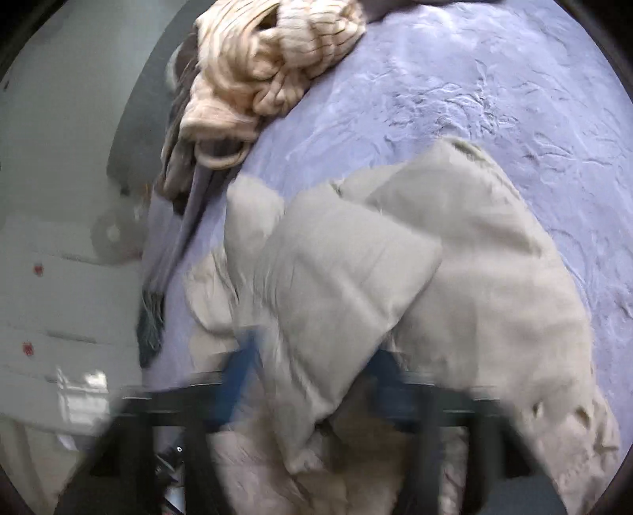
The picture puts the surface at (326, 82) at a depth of 27.9 cm.
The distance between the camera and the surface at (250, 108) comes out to 35.0 cm.
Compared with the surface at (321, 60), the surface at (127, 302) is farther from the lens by 141.0 cm.
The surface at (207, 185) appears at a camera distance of 46.4 cm.
